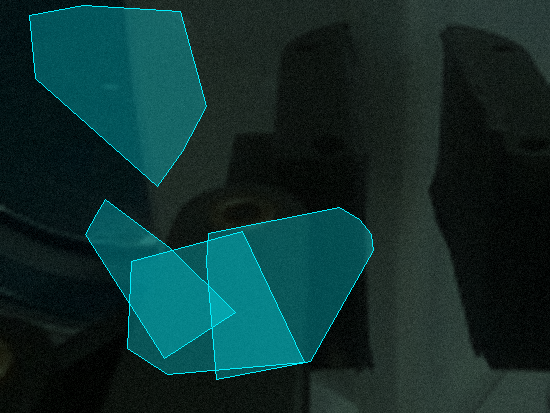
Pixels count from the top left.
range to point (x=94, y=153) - 227 millimetres
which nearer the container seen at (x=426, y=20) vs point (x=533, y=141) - Point (x=533, y=141)
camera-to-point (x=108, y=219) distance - 214 millimetres
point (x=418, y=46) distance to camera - 121 millimetres
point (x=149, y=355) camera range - 62 millimetres
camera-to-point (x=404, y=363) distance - 154 millimetres
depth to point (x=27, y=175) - 212 millimetres
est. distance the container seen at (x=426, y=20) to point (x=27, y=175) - 128 millimetres
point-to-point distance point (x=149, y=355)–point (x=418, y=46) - 76 millimetres
